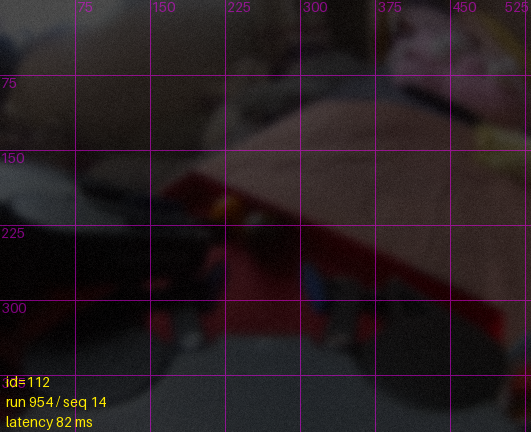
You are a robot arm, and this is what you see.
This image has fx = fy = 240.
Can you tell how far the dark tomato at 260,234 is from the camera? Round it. ~0.20 m
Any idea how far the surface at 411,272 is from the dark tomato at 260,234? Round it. ~0.12 m
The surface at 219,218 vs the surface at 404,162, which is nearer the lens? The surface at 219,218
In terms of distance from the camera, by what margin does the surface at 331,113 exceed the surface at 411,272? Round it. ~0.24 m
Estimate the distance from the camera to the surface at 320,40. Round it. ~1.08 m
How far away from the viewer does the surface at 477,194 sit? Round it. ~0.23 m
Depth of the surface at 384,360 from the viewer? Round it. ~0.05 m
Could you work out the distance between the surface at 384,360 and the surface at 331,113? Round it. ~0.41 m
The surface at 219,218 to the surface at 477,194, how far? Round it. ~0.31 m
